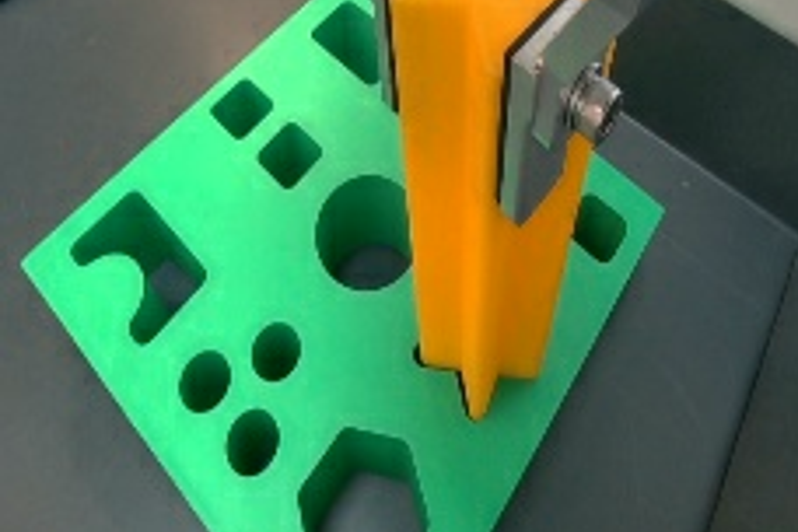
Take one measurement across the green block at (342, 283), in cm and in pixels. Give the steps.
Actual span ≈ 23.0 cm
Edge pixels: (188, 114), (518, 477)
Span in the image = √((518 − 188)² + (477 − 114)²) = 491 px
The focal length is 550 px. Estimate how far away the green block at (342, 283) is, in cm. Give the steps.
Depth = focal length × actual span ÷ span in the image = 550 × 23.0 ÷ 491 = 25.8 cm
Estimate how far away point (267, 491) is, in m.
0.225
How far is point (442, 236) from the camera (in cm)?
17.7
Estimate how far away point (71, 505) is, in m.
0.266
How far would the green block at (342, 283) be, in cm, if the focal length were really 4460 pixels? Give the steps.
Depth = focal length × actual span ÷ span in the image = 4460 × 23.0 ÷ 491 = 208.9 cm
